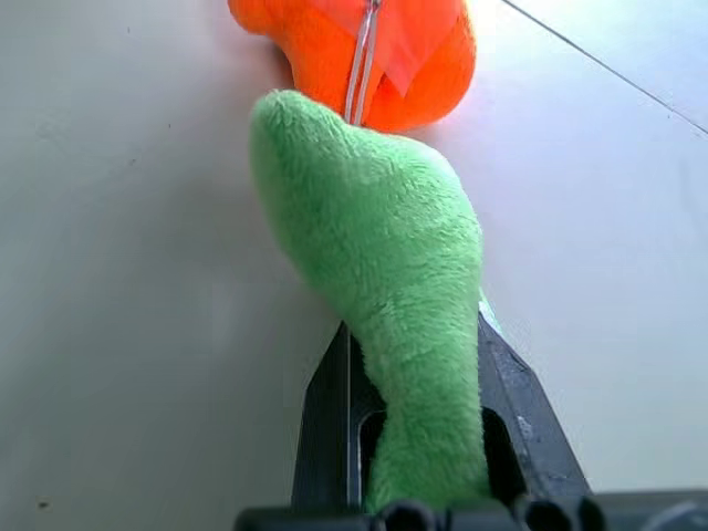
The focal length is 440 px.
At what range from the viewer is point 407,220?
0.238 feet

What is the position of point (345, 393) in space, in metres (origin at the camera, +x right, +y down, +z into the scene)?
(0.000, 0.019, 0.064)

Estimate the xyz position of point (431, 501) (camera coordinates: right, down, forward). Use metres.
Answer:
(0.011, 0.031, 0.056)

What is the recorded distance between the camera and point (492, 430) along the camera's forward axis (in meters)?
0.060

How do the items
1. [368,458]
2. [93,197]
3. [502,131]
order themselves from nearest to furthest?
[368,458], [93,197], [502,131]

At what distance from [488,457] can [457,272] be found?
2.8 centimetres

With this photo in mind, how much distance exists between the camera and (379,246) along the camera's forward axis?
2.79 inches

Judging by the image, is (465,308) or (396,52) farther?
(396,52)

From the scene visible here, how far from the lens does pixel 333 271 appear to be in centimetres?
7.4

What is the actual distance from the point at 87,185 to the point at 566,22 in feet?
0.810

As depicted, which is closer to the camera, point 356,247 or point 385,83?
point 356,247

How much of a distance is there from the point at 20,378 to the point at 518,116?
186 millimetres

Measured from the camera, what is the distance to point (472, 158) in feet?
0.509

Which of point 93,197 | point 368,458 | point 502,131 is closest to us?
point 368,458

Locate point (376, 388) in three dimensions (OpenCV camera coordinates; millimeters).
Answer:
(4, 18, 64)

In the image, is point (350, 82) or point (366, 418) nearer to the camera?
point (366, 418)

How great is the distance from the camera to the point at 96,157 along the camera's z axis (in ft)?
0.409

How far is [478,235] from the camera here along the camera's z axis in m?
0.079

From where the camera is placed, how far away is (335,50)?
4.95 inches

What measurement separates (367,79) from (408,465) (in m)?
0.109

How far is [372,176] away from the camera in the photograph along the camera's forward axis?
0.240 ft

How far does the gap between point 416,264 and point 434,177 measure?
18 mm
